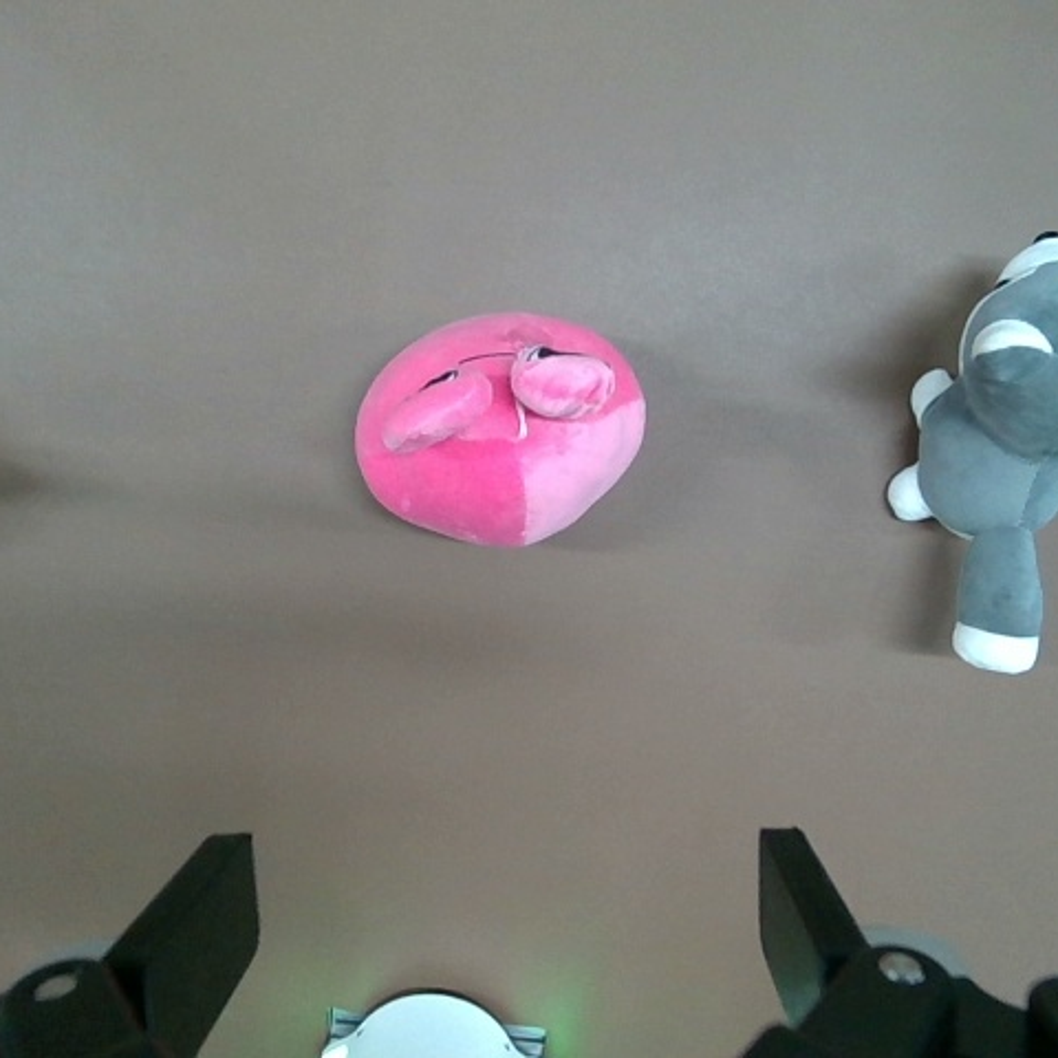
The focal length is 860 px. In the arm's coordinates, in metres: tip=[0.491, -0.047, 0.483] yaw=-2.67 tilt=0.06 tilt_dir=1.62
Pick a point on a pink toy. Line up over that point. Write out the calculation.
Pink toy: at (494, 430)
Going straight down, the gripper lands at: (556, 524)
Error right in the picture ≈ -0.032 m
Error up in the picture ≈ 0.062 m
Picture right, in the arm's axes = (cos(yaw), sin(yaw)) = (cos(-2.67), sin(-2.67)) = (-0.891, -0.454)
Picture up, in the arm's axes = (-sin(yaw), cos(yaw)) = (0.454, -0.891)
Move = error right × picture right + error up × picture up = -0.032 × (-0.891, -0.454) + 0.062 × (0.454, -0.891) = (0.057, -0.041) m
Goal = tip + move = (0.491, -0.047) + (0.057, -0.041) = (0.548, -0.088) m
Distance to move = √(0.057² + (-0.041)²) = 0.070 m
Lined up to begin with (within 0.02 m)? 0.070 ≥ 0.02, so no
